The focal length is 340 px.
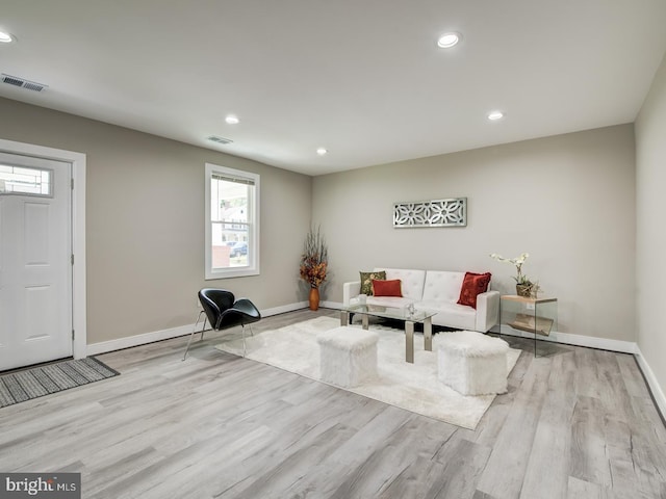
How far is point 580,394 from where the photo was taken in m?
2.80

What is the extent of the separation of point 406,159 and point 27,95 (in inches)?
188

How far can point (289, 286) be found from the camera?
632 cm

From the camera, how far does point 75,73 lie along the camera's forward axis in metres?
2.81

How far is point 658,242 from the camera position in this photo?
274cm

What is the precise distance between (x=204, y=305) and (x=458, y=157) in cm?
412

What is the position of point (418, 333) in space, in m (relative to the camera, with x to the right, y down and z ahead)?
(1.22, 1.20, 4.79)

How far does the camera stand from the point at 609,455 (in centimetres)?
197

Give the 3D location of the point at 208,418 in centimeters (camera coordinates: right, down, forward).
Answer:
(-90, 122, 242)

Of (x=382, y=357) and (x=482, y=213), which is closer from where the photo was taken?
(x=382, y=357)

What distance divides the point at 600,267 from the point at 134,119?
18.8 feet

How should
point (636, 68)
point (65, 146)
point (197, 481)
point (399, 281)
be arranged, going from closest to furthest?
point (197, 481), point (636, 68), point (65, 146), point (399, 281)

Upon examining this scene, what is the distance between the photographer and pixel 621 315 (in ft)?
12.9

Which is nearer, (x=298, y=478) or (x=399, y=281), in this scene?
(x=298, y=478)

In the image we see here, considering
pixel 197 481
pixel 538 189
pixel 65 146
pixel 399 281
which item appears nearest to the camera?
pixel 197 481

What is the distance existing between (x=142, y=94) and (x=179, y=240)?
6.56 feet

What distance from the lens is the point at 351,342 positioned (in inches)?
115

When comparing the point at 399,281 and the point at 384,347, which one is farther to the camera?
the point at 399,281

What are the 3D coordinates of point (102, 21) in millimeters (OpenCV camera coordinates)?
(-1482, -1469, 2160)

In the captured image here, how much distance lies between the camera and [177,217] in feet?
15.1

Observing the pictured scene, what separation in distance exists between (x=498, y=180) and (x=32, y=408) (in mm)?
5572

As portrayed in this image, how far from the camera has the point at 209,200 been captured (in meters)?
4.98

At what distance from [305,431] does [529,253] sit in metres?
3.80
